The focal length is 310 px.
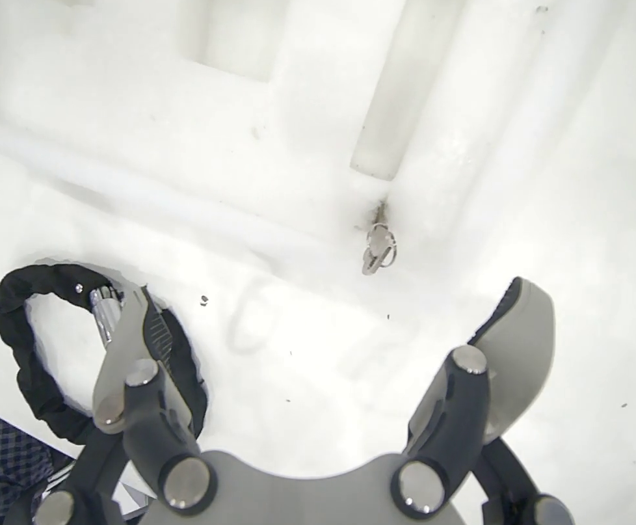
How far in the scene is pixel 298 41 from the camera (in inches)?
5.33

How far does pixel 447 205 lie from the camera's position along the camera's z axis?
145 mm

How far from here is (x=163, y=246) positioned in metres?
0.22

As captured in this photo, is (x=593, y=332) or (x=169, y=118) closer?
(x=169, y=118)

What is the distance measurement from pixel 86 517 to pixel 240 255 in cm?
16.1

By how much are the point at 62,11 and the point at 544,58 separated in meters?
0.22

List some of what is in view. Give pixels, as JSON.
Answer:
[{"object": "key", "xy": [378, 250]}]

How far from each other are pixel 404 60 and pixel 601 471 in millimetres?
327

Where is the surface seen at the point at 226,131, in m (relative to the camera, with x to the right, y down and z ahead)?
(-0.046, -0.065, 0.154)

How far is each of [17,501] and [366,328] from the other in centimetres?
72.5

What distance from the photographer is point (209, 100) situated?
0.15 m

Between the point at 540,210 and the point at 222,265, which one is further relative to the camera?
the point at 222,265

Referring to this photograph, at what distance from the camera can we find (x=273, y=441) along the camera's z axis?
0.898 ft

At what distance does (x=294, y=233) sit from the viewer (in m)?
0.16

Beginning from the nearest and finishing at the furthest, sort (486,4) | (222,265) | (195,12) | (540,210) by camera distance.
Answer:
(486,4), (195,12), (540,210), (222,265)

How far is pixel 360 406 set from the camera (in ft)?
0.79

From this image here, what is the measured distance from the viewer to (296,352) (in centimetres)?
23.2

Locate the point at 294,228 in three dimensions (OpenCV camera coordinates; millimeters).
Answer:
(-13, -17, 163)
